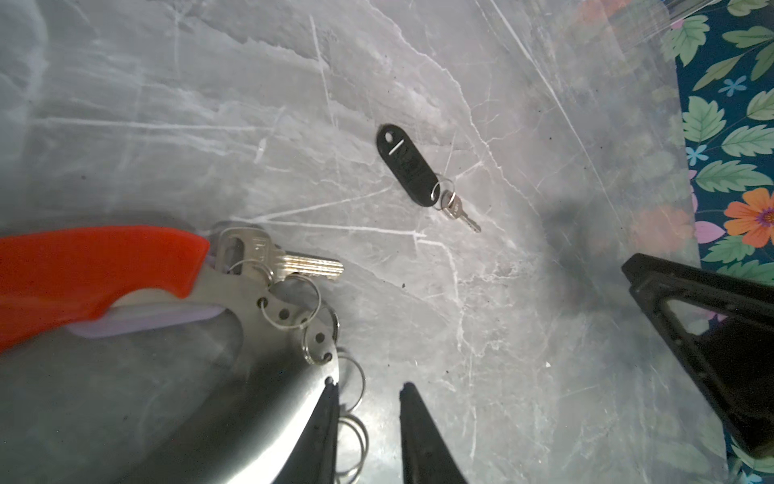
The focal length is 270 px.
If someone said the lilac tag at (x=146, y=321) is farther from the camera than the black tag at (x=408, y=167), would they be right or wrong? Answer: wrong
If you index the photo as a matrix with rows counted from the top, does the lilac tag at (x=146, y=321) sit in an earlier row than the black tag at (x=408, y=167)? Answer: no
With equal real widths, which would appear narrower in the image: the lilac tag at (x=146, y=321) or the black tag at (x=408, y=167)? Answer: the black tag
Sorting the lilac tag at (x=146, y=321) and the black tag at (x=408, y=167) by pixel row counted from the top, largest first, which ends up first in the list: the black tag at (x=408, y=167) or the lilac tag at (x=146, y=321)? Answer: the lilac tag
To drag the lilac tag at (x=146, y=321) away from the silver key at (x=288, y=261), should I pull it rightward in the picture? Answer: no
Pick the item nearer the photo's left edge: the silver key at (x=288, y=261) or the lilac tag at (x=146, y=321)? Answer: the lilac tag
